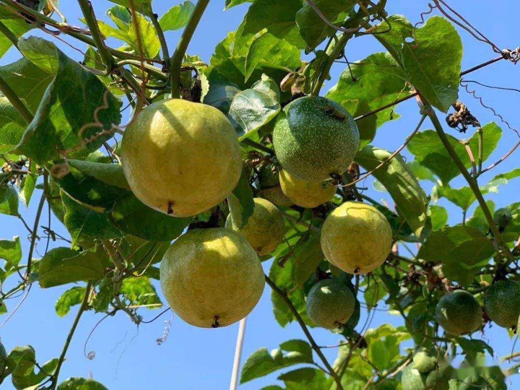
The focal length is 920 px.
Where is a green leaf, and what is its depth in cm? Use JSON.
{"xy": [70, 115], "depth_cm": 56.4}
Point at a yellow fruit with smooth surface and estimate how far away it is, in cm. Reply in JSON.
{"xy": [180, 157], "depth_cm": 49.8}
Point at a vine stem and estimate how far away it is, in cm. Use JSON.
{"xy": [470, 182], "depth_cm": 82.3}
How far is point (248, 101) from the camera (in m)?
0.616
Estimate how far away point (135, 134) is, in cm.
51.5
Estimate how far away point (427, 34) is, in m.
0.650
